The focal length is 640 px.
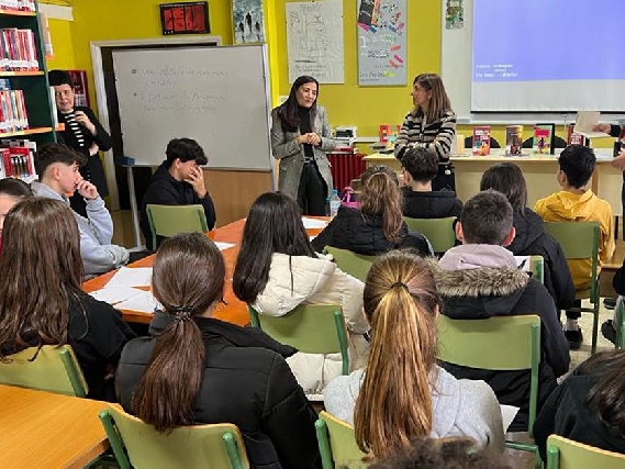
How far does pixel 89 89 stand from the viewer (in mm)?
7334

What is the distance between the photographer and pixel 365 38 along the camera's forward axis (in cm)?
629

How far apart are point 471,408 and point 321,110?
3.90 meters

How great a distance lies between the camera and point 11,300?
197cm

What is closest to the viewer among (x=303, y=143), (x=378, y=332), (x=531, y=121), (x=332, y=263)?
(x=378, y=332)

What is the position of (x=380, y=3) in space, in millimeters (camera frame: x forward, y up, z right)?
(6141, 2216, 654)

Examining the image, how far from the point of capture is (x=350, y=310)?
93.7 inches

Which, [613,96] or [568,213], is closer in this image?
[568,213]

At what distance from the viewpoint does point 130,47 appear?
7132mm

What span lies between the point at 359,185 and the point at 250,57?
130 inches

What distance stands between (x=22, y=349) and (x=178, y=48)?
4.80 meters

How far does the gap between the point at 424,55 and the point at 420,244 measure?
11.9 feet

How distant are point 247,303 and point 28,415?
835 mm

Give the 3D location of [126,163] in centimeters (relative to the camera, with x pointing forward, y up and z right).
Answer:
(654, 73, -189)

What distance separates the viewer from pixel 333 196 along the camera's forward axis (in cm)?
510

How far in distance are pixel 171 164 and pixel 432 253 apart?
1.82 m

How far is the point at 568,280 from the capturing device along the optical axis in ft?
9.47

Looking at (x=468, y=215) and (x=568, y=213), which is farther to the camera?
(x=568, y=213)

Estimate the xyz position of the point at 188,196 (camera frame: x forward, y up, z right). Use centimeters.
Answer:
(412, 25, -80)

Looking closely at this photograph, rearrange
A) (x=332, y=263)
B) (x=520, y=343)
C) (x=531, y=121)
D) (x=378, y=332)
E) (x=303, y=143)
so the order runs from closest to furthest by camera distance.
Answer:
1. (x=378, y=332)
2. (x=520, y=343)
3. (x=332, y=263)
4. (x=303, y=143)
5. (x=531, y=121)

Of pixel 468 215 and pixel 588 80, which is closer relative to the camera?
pixel 468 215

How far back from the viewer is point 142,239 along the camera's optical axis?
6.50m

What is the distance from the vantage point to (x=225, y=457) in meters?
1.45
